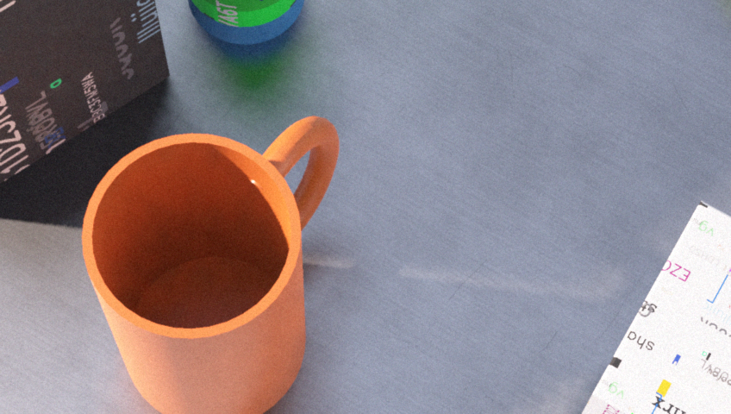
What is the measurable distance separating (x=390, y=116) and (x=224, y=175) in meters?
0.119

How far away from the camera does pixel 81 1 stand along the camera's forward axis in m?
0.571

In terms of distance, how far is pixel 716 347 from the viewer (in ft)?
1.497

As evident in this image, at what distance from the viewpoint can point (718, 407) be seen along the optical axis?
450 millimetres

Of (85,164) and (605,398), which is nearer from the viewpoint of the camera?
(605,398)

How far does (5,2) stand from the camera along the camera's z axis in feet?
1.774

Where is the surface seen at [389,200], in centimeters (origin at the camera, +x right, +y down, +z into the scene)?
(0.9, -0.2, 64.4)

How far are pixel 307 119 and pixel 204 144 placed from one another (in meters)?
0.041

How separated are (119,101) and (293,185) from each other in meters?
0.074

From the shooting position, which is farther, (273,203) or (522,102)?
(522,102)

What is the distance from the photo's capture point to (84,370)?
618 millimetres

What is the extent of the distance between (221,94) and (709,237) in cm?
24.8

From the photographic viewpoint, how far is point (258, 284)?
0.626 m

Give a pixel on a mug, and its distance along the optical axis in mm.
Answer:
(208, 265), 629 mm

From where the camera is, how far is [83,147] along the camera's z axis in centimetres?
64.9

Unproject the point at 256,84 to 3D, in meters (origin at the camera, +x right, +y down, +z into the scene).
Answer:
(-0.042, -0.047, 0.660)

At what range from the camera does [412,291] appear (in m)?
0.631

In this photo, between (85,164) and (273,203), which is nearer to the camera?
(273,203)
